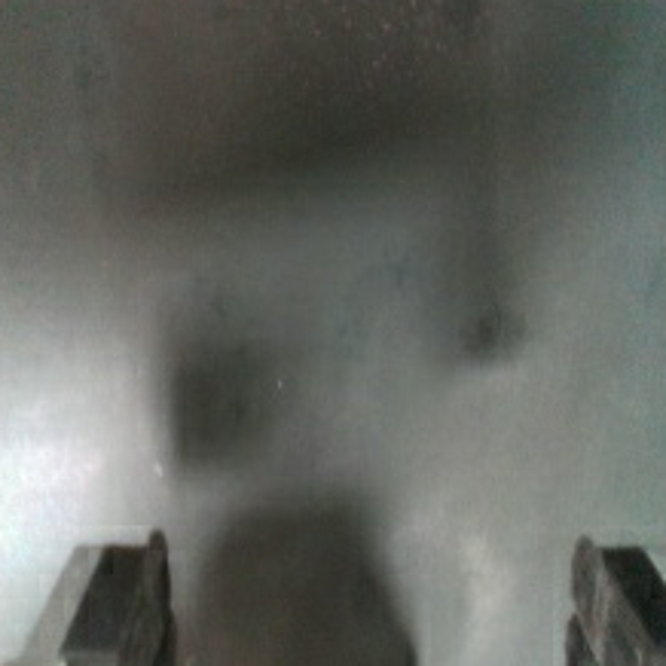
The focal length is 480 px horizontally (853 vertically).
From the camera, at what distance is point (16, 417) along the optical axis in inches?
3.62

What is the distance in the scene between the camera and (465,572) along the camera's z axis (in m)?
0.114

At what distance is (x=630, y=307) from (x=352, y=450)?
64mm

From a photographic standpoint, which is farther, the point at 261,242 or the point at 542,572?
the point at 542,572

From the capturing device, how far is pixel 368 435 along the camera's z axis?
103 millimetres

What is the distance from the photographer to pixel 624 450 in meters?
0.113

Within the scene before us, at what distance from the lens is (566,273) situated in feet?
0.334

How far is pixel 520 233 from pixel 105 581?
0.083 metres

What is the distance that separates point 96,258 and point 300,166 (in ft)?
0.126

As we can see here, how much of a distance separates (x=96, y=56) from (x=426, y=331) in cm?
6.7

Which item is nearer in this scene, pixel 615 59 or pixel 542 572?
pixel 615 59

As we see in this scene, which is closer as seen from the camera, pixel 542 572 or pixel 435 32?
pixel 435 32

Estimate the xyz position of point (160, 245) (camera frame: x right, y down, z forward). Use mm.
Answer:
(-32, -9, 89)

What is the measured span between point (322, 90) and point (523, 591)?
0.270 feet

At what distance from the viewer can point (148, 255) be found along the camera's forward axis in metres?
0.089

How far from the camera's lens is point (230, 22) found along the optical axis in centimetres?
8.4

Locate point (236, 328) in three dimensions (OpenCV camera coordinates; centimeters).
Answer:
(-1.9, -0.1, 9.4)

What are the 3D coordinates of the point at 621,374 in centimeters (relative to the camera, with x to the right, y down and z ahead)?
(6.5, 0.5, 10.9)

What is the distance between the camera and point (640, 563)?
7.6 centimetres

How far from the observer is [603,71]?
95mm

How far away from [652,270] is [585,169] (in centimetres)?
2.2
